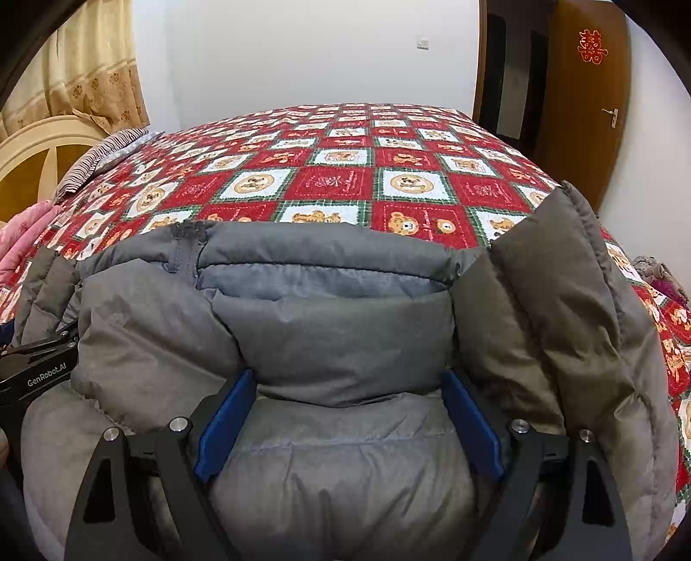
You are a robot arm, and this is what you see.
What's the distance to the surface at x=524, y=100 from the camera position?
(A) 1156 mm (B) 2376 mm
B
What's the distance to the surface at x=404, y=148 from the camera position?
(A) 2141 mm (B) 1207 mm (C) 681 mm (D) 384 mm
D
What's the distance to the surface at x=340, y=148 from the camera position?
(A) 81 mm (B) 177 mm (C) 839 mm (D) 385 mm
D
What's the distance to the surface at x=418, y=357 from the camera position?
(A) 199 mm (B) 104 mm
B
